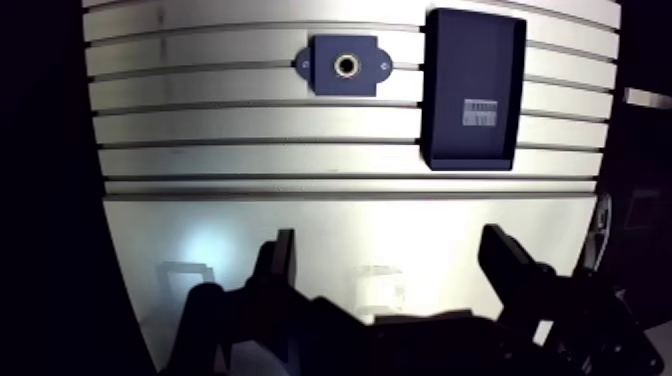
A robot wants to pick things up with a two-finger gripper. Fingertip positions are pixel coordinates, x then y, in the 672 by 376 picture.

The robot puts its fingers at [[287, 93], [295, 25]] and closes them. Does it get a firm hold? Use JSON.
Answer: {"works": false, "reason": "slips"}

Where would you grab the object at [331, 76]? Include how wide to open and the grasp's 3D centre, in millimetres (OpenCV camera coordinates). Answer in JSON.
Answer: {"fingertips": [[344, 29], [344, 101]], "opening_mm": 90, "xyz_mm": [28, -155, 454]}

